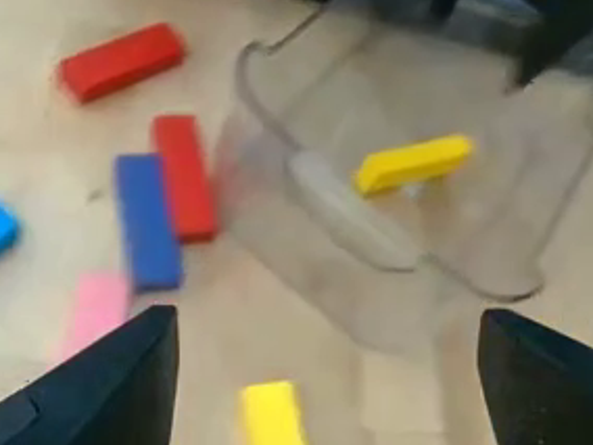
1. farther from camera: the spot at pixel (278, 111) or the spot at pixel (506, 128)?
The spot at pixel (506, 128)
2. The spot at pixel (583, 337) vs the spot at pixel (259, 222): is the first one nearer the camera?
No
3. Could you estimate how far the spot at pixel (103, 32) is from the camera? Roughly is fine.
Approximately 41 cm
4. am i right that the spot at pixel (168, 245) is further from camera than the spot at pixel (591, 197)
No
